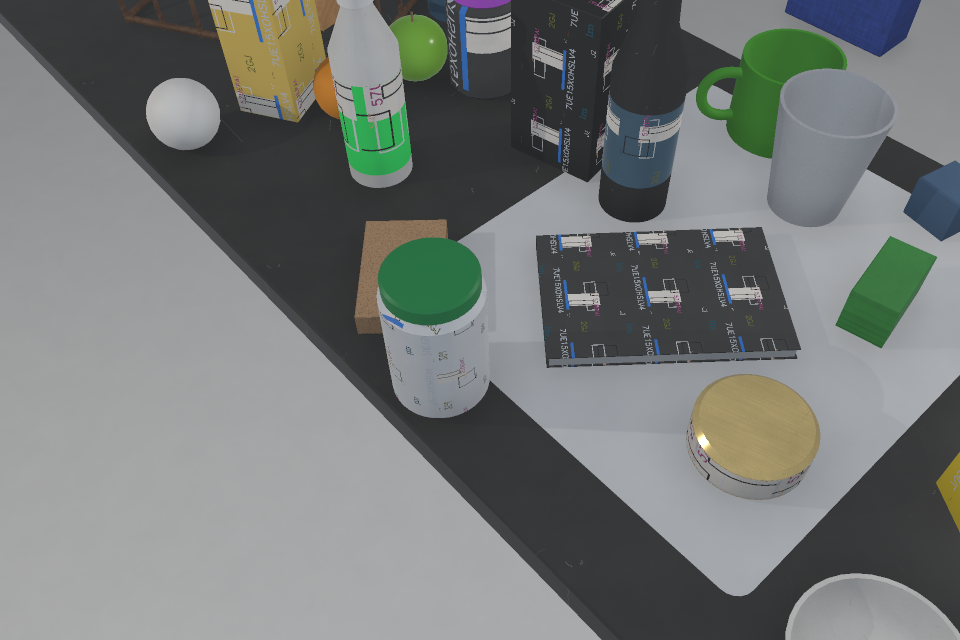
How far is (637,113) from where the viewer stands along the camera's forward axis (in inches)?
26.38

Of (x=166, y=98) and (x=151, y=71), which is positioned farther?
(x=151, y=71)

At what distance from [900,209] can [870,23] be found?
5.375ft

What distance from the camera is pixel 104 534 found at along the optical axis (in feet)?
4.650

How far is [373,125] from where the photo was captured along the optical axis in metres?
0.742

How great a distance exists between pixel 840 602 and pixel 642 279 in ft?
0.923

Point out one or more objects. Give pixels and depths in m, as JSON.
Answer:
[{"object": "jar", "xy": [435, 326], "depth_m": 0.554}, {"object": "mug", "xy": [761, 91], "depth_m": 0.763}]

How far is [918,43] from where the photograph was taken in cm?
221.1

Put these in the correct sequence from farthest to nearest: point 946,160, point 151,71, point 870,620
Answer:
point 946,160 > point 151,71 > point 870,620

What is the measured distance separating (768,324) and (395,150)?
1.151 ft

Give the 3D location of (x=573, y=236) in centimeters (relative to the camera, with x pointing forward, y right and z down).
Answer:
(73.3, 7.9, -7.1)

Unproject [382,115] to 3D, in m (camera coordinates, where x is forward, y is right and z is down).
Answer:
(0.737, -0.083, -0.174)

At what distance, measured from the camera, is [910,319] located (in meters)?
0.681

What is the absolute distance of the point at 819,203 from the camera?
72.1 centimetres

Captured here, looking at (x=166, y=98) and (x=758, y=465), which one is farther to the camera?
(x=166, y=98)

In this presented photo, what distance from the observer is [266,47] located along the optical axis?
2.623 ft

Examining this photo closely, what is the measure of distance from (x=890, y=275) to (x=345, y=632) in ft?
3.179

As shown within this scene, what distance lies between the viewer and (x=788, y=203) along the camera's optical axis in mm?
736
